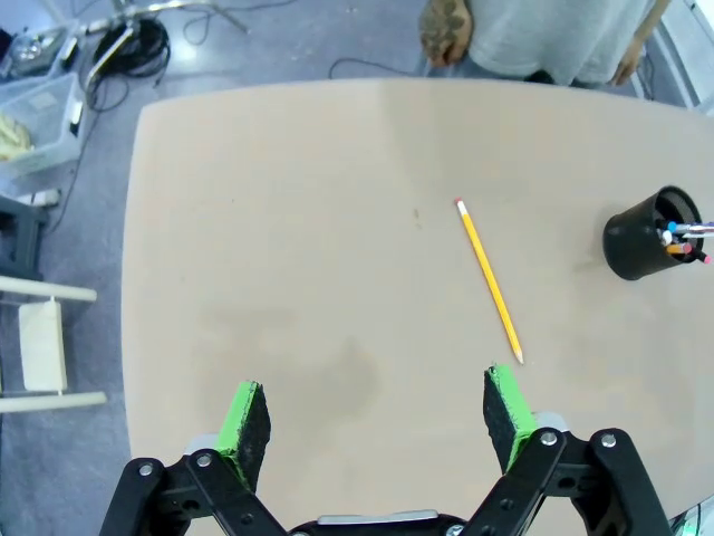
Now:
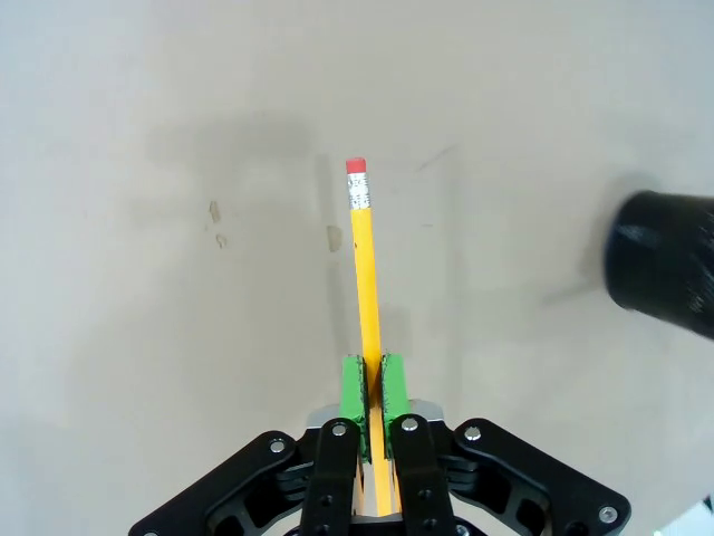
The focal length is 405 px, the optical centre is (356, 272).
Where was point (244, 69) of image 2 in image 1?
[429, 153]
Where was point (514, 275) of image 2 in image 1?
[556, 253]
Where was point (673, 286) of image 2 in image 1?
[634, 240]
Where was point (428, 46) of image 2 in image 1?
[506, 147]
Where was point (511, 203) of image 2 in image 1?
[549, 218]
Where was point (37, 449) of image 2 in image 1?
[261, 354]
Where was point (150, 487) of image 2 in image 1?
[348, 378]
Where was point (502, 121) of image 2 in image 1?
[541, 180]
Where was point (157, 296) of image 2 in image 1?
[384, 251]
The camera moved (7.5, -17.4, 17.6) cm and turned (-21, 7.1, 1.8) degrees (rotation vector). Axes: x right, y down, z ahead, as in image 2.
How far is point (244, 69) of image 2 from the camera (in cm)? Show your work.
Same point in image 1: (429, 153)
Lens distortion: too large to triangulate
Depth ≈ 16.7 cm
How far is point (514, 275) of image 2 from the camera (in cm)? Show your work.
Same point in image 1: (556, 253)
Lens distortion: too large to triangulate
Depth ≈ 20.8 cm
